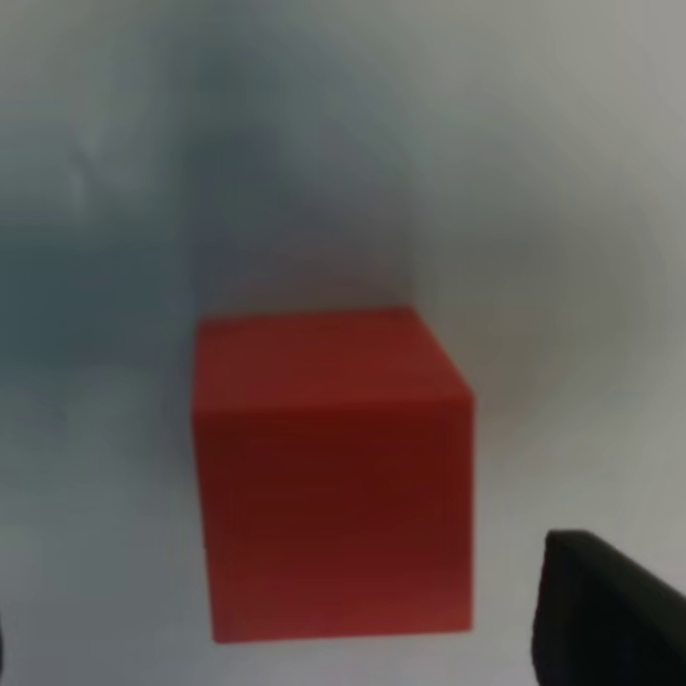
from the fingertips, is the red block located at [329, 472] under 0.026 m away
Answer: yes
